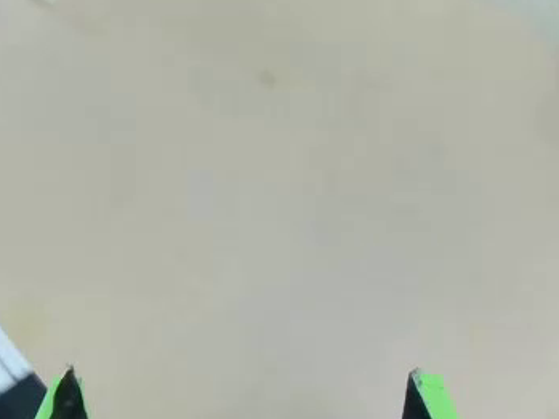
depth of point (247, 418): 45.4 cm
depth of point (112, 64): 58.5 cm
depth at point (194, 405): 46.1 cm
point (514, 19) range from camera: 57.8 cm
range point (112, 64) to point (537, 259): 46.3 cm
